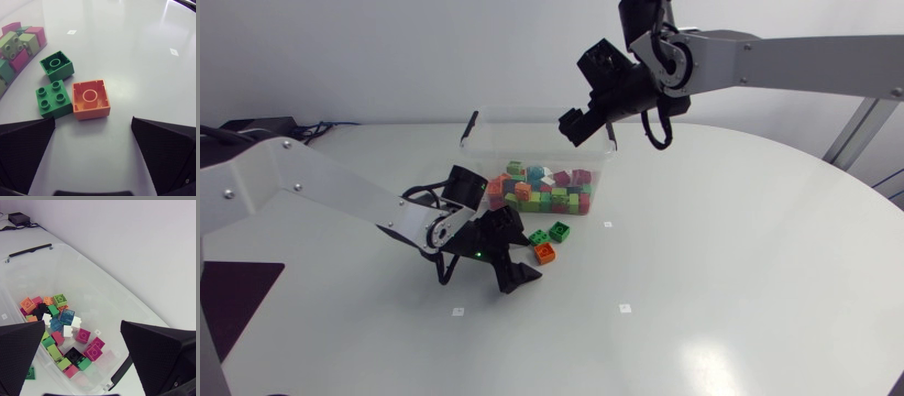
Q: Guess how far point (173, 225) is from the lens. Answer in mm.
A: Estimated at 318 millimetres.
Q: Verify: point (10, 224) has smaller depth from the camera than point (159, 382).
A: No
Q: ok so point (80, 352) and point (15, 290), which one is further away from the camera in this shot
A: Point (80, 352) is the farther one.
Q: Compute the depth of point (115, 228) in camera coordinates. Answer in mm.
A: Approximately 454 millimetres.
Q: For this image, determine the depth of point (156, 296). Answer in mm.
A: I'd say 490 millimetres.
